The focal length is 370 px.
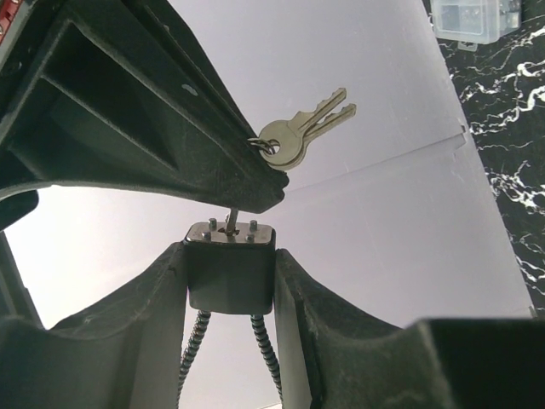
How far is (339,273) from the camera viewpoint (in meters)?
0.76

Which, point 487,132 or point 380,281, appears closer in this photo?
point 487,132

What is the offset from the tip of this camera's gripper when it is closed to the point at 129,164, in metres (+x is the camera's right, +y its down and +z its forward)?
(-0.032, -0.033, -0.025)

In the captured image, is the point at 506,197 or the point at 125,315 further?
the point at 506,197

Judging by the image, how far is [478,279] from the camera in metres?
0.76

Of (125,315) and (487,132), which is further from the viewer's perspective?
(487,132)

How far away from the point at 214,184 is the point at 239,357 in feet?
2.24

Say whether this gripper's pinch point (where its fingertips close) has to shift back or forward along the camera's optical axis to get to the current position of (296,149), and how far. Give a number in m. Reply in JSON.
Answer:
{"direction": "back", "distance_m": 0.028}

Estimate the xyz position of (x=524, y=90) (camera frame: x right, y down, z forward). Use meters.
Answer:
(0.347, -0.157, 0.542)

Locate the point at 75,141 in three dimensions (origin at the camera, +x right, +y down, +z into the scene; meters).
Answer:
(-0.068, -0.022, 0.122)

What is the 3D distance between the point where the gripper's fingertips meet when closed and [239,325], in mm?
619

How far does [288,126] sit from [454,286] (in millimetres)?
750

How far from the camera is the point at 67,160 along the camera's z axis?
0.12 metres

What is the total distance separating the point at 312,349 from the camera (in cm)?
6.8

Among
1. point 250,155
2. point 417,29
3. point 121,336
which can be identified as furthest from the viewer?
point 417,29

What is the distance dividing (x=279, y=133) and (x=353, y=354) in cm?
8.4

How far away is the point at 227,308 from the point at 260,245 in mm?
29

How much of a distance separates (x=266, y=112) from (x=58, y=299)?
59.9 cm

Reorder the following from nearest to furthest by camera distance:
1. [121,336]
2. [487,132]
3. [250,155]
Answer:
[121,336]
[250,155]
[487,132]

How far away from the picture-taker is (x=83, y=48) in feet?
0.33

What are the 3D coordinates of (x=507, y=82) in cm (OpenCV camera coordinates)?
(34.0, -17.8, 56.8)

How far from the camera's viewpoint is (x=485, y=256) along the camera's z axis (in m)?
0.75

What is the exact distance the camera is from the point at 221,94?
0.400ft

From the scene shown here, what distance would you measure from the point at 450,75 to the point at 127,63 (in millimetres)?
734

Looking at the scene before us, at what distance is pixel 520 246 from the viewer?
697mm

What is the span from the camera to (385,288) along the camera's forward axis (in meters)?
0.76

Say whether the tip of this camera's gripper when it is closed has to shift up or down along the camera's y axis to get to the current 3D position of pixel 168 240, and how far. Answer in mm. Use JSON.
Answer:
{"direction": "down", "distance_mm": 56}
